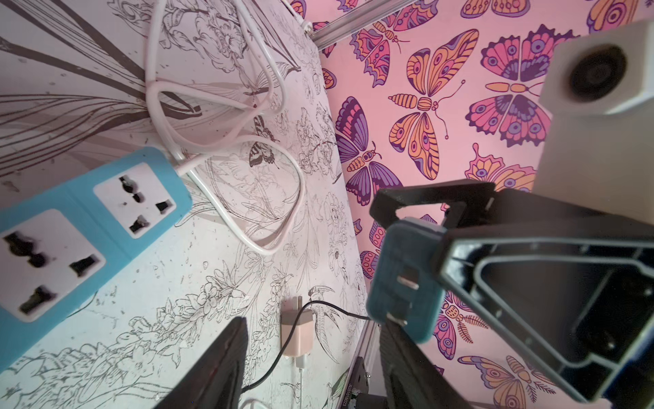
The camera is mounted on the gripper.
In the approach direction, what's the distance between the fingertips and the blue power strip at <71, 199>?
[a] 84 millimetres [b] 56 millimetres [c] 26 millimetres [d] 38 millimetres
d
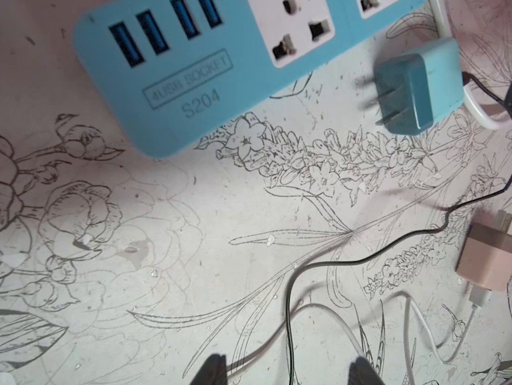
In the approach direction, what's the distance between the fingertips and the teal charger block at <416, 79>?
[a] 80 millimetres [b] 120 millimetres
b
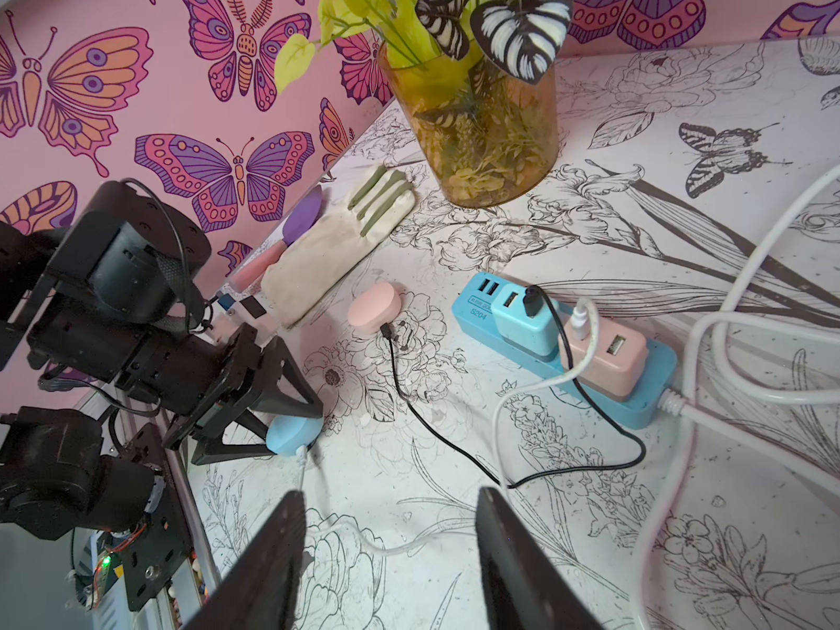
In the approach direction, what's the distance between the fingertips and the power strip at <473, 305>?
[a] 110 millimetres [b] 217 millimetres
b
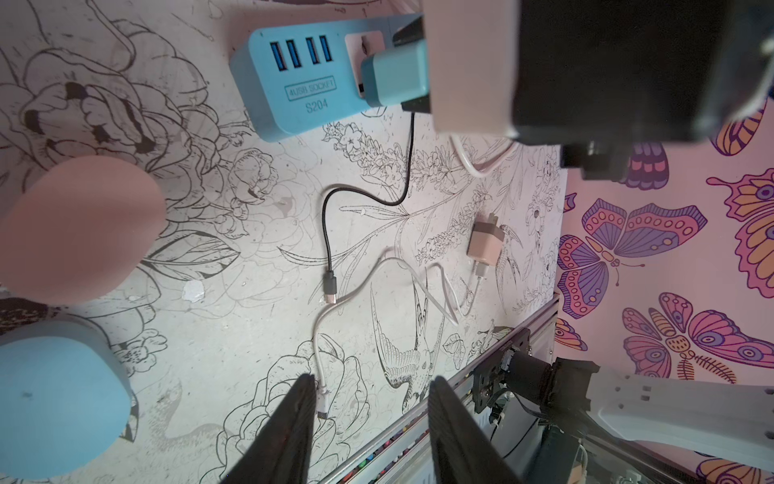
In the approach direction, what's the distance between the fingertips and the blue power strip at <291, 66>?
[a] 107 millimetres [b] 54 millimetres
a
